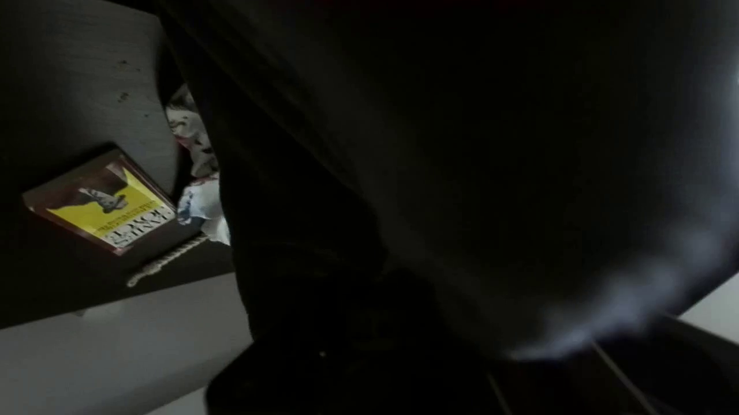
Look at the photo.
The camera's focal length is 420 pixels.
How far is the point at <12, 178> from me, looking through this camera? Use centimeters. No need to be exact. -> 42 centimeters
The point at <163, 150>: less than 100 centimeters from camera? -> Yes
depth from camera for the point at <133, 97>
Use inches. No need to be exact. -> 17 inches
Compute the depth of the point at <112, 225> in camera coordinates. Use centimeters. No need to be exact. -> 55 centimeters
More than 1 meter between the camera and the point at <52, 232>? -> No
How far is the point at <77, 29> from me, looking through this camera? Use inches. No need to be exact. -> 14 inches
